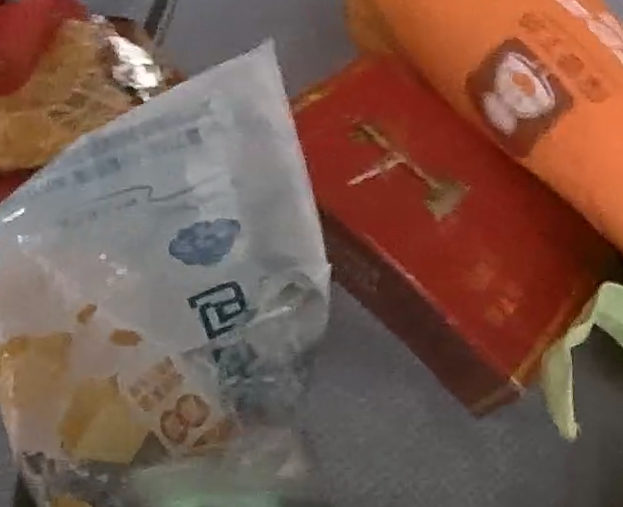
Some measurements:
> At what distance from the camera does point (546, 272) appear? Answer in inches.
5.3
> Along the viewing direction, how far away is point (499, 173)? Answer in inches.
5.8
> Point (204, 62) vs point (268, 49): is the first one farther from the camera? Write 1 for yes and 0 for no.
1
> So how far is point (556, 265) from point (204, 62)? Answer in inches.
4.7
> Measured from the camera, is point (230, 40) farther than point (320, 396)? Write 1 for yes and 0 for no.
1
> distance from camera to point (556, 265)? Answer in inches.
5.4
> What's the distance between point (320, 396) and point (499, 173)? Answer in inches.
2.8
